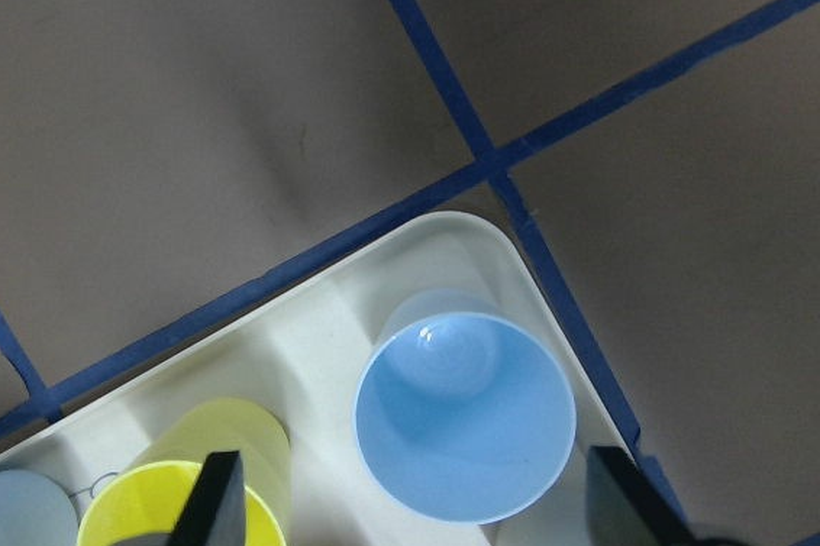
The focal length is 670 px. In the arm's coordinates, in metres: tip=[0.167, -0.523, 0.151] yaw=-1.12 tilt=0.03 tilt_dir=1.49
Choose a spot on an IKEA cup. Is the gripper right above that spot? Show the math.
IKEA cup: pixel (464, 412)
Spot straight below the gripper: (398, 324)
Offset right in the image ≈ 0.029 m
Offset up in the image ≈ -0.039 m
Image right, in the arm's axes = (cos(yaw), sin(yaw)) = (cos(-1.12), sin(-1.12)) = (0.436, -0.900)
Image up, in the arm's axes = (-sin(yaw), cos(yaw)) = (0.900, 0.436)
Move = offset right × image right + offset up × image up = 0.029 × (0.436, -0.900) + (-0.039) × (0.900, 0.436) = (-0.022, -0.043) m
Target = tip + move = (0.167, -0.523) + (-0.022, -0.043) = (0.145, -0.566) m
Distance to move = √((-0.022)² + (-0.043)²) = 0.048 m
Lined up (within 0.02 m)? 0.048 ≥ 0.02, so no
